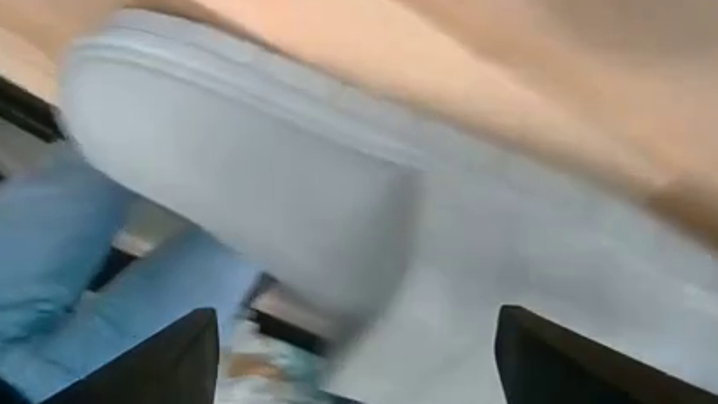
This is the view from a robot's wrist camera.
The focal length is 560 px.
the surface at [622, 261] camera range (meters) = 0.154
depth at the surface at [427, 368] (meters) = 0.164
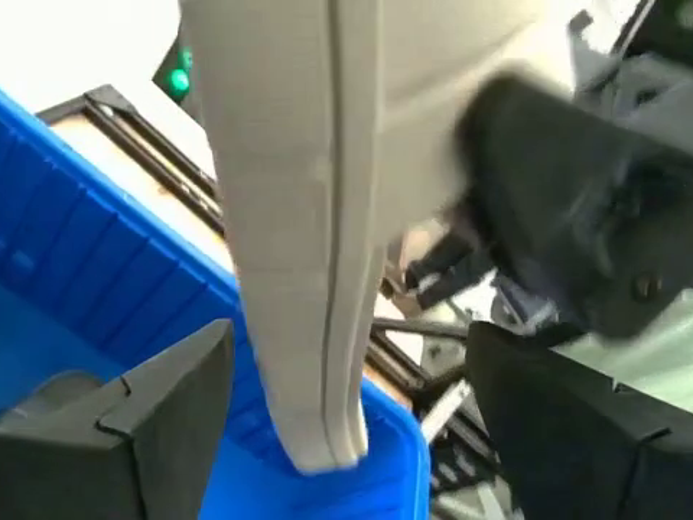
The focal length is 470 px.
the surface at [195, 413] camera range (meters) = 0.078
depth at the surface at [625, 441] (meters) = 0.063
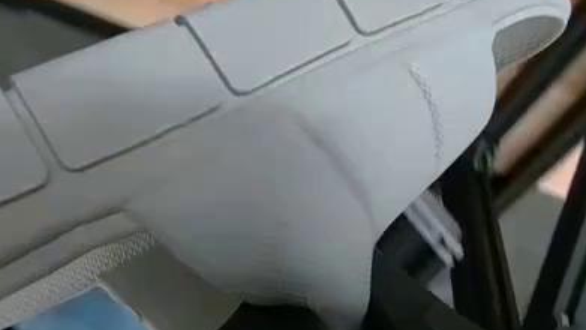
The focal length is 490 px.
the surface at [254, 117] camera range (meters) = 0.083
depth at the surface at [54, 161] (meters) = 0.076
